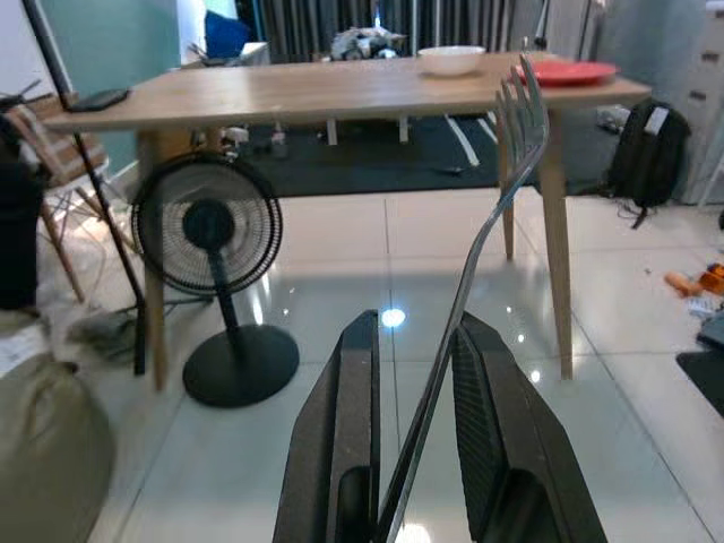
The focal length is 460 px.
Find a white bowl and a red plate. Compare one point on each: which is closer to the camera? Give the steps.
White bowl: at (450, 60), depth ≈ 93.2 cm
Red plate: at (565, 71), depth ≈ 84.6 cm
Compare the depths: 84.6 < 93.2
Closer: red plate
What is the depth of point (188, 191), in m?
0.96
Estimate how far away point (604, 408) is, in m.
1.01
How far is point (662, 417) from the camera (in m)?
0.98
